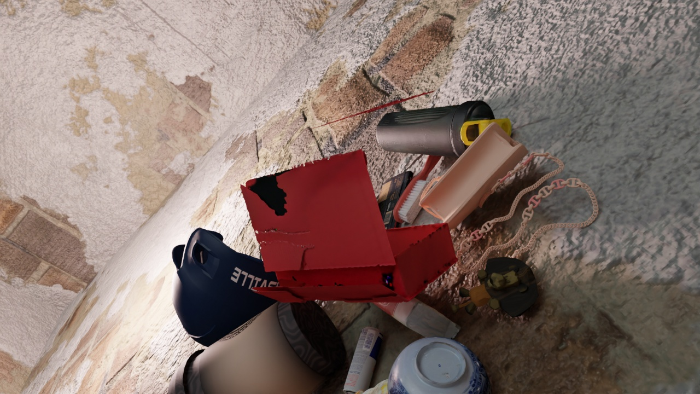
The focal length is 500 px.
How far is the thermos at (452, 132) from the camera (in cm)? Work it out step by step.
Edges: (377, 142), (510, 122)
Physical size across the view ≈ 22.4 cm
Size in pixels = √((510 - 377)² + (142 - 122)²) = 134 px
Distance = focal length × physical size / size in pixels = 500 × 22.4 / 134 = 83.6 cm
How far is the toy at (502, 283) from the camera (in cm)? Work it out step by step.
Edges: (459, 289), (538, 289)
Physical size across the view ≈ 9.1 cm
Size in pixels = 538 - 459 = 79 px
Distance = focal length × physical size / size in pixels = 500 × 9.1 / 79 = 57.6 cm
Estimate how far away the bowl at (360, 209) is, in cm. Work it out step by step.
Edges: (355, 183), (368, 230)
Physical size across the view ≈ 9.1 cm
Size in pixels = √((368 - 355)² + (230 - 183)²) = 49 px
Distance = focal length × physical size / size in pixels = 500 × 9.1 / 49 = 92.9 cm
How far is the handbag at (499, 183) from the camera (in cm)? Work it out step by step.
Edges: (457, 269), (594, 193)
Physical size across the view ≈ 21.3 cm
Size in pixels = √((594 - 457)² + (269 - 193)²) = 157 px
Distance = focal length × physical size / size in pixels = 500 × 21.3 / 157 = 67.8 cm
